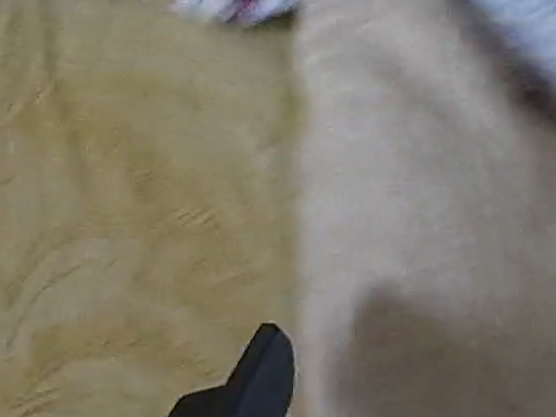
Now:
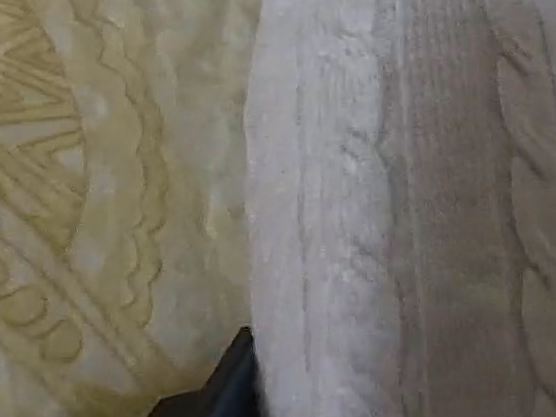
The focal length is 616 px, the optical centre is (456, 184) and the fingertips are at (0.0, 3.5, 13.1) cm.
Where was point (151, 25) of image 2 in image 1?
[286, 196]
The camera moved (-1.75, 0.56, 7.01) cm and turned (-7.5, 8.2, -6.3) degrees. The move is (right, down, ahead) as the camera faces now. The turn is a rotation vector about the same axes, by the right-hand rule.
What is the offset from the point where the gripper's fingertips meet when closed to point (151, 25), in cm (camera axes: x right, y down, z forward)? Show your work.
In image 1: (286, 196)
Lens distortion: too large to triangulate
Depth by eye ≈ 11.6 cm
Right of the camera ≈ -6.5 cm
Down from the camera ≈ -3.4 cm
Offset = (right, down, depth) − fingertips = (-6.5, -3.4, 11.6) − (0.0, 3.5, 13.1) = (-6.5, -6.9, -1.5) cm
Would the fingertips close on that exact spot? no
